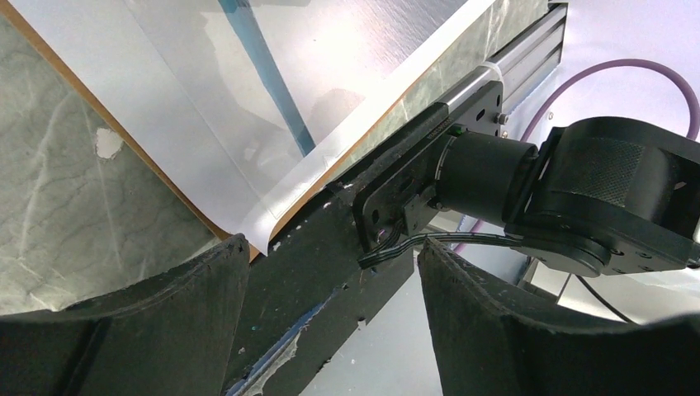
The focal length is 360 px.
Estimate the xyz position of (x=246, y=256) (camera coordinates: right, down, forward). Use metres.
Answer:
(-0.041, 0.022, 0.141)

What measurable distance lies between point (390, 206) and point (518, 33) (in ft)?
0.772

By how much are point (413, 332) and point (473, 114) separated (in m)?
0.215

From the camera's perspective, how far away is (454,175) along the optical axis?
0.824ft

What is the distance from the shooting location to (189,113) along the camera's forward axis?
13.2 centimetres

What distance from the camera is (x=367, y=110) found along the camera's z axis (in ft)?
0.664

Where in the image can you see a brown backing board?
[252, 250]

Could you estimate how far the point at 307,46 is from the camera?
0.532ft

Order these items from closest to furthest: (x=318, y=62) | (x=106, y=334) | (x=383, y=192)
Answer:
(x=106, y=334)
(x=318, y=62)
(x=383, y=192)

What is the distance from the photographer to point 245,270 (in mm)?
141

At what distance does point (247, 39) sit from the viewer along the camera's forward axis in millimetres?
140

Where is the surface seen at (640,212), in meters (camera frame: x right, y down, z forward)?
(0.147, 0.006, 0.178)

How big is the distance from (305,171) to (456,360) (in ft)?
0.375

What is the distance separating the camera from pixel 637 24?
37.9 cm

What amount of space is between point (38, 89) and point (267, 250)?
0.110 meters

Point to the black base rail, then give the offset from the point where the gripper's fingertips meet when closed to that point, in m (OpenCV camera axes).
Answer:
(347,247), offset (0.005, 0.013, 0.081)

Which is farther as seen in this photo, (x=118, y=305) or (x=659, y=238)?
(x=659, y=238)

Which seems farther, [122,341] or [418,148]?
[418,148]

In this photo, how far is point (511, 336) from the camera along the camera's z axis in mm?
65
